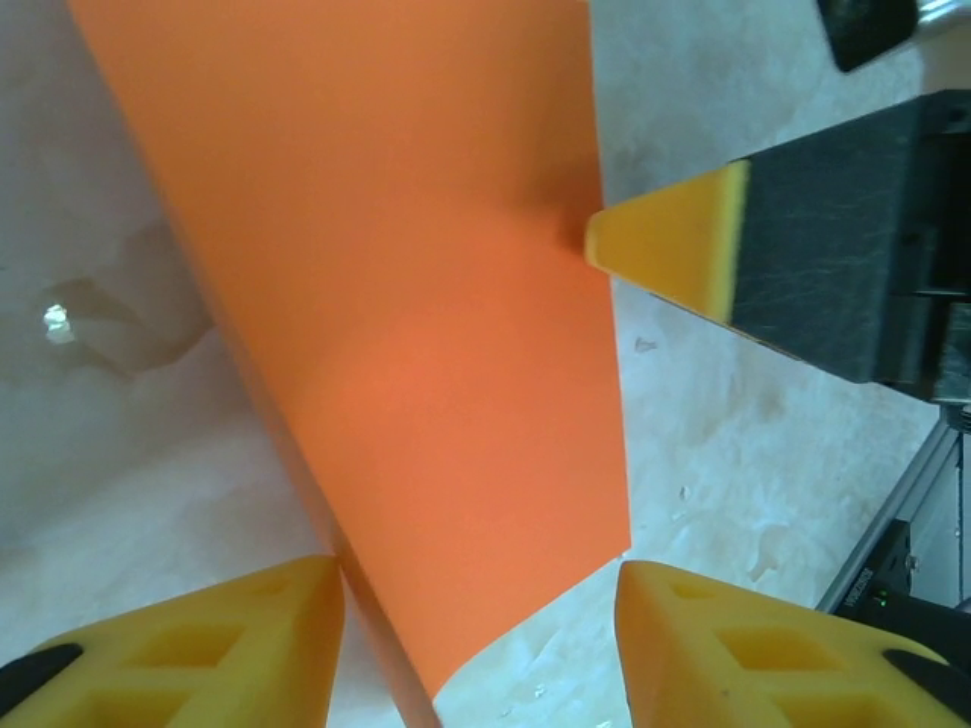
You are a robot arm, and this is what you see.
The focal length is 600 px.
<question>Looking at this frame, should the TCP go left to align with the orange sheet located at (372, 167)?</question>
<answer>Yes</answer>
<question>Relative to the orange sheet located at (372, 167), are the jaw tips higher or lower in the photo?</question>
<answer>Lower</answer>
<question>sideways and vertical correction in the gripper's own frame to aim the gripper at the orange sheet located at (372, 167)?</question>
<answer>0.026 m to the left, 0.053 m up</answer>
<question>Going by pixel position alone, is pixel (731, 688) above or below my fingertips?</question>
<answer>Below</answer>
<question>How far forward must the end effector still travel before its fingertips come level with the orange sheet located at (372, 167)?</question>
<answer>0.076 m</answer>
